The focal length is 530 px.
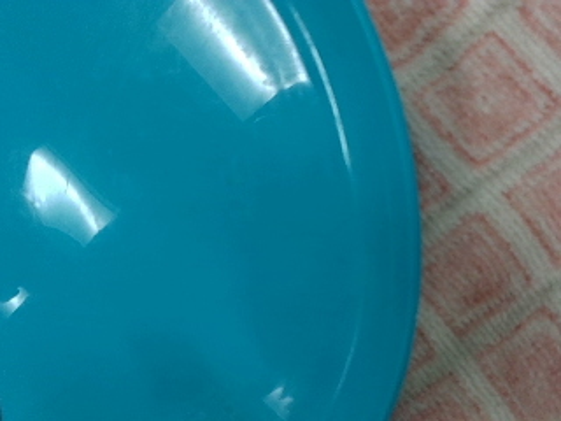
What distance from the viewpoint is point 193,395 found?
11.5 cm

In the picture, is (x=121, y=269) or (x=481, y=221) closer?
(x=481, y=221)

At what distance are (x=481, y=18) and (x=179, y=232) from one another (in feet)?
0.23

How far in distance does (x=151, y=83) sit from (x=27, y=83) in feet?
0.10

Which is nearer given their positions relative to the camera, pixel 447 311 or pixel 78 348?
pixel 447 311

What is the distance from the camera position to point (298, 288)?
10.4 centimetres

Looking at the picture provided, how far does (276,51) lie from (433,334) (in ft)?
0.20

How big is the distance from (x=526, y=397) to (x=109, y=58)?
10.1 cm

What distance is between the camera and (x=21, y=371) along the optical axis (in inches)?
5.28

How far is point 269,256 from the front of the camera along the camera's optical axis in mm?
106

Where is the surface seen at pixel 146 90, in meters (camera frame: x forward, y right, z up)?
(0.107, -0.028, 0.024)

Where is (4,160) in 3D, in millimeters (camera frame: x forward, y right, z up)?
(123, -65, 11)

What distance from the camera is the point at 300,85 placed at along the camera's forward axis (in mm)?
98

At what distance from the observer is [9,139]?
0.12m

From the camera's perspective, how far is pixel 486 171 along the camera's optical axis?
3.74 inches

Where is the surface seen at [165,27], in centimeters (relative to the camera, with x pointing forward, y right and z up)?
(10.2, -2.4, 3.5)

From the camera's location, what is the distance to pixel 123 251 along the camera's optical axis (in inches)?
4.61

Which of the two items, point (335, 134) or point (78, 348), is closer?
point (335, 134)

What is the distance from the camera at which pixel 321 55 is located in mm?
93

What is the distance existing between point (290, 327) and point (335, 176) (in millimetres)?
31

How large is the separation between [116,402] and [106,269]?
0.03 meters
